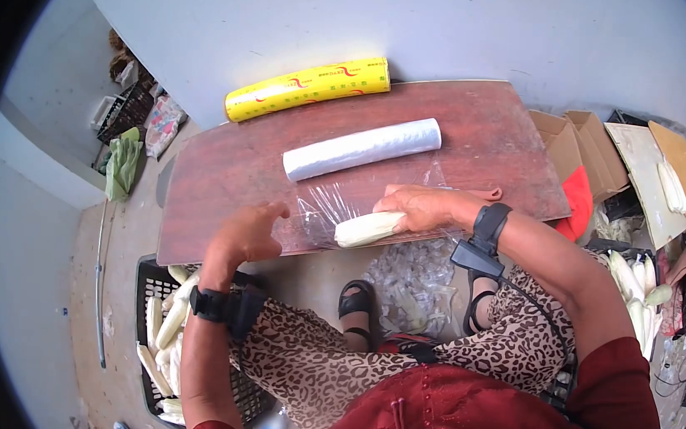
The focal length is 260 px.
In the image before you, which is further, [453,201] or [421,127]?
[421,127]

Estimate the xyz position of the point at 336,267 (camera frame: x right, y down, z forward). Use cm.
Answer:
(-2.1, 15.4, 73.8)

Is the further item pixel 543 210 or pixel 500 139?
pixel 500 139

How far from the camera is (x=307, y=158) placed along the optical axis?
0.464 metres

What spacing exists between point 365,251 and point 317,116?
402 millimetres

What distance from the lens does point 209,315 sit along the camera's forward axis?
9.66 inches

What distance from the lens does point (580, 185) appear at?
403 mm

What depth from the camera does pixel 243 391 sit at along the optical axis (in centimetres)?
52.0

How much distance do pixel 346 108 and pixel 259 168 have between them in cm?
24.3

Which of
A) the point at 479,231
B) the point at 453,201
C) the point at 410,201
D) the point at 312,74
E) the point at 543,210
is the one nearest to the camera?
the point at 479,231

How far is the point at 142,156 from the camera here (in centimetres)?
115.1

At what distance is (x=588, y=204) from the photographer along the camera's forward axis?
384mm

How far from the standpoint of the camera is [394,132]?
43.7 centimetres

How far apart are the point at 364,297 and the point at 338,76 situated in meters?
0.559

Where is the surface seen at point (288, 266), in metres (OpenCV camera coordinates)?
(-0.168, 0.157, 0.758)

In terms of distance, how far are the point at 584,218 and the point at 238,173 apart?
2.726 feet

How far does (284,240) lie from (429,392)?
35.9 centimetres

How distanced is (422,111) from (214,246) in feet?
1.615

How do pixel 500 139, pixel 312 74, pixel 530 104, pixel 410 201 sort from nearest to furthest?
pixel 410 201, pixel 500 139, pixel 312 74, pixel 530 104

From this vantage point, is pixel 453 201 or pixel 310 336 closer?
pixel 453 201

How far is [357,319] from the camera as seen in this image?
1.982 feet

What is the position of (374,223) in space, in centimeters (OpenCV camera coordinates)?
(5.1, 1.5, 40.8)

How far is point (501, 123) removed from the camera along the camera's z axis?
0.474m
